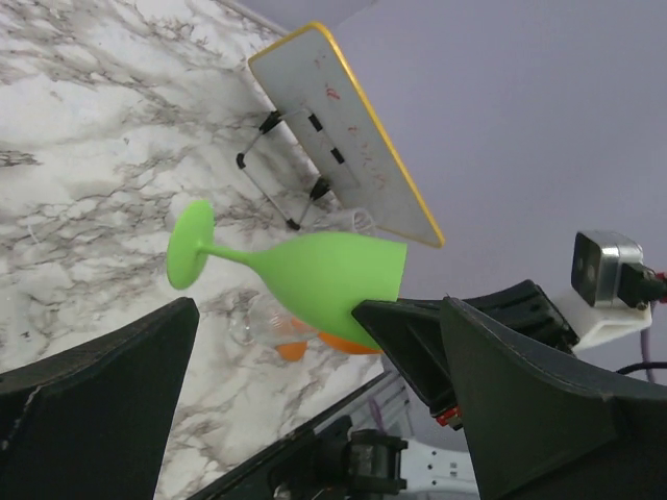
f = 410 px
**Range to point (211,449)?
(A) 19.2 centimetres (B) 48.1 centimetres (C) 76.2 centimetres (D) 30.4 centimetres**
(B)

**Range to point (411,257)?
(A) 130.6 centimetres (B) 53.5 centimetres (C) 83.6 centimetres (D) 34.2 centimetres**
(C)

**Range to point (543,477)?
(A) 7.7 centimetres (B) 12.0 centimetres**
(A)

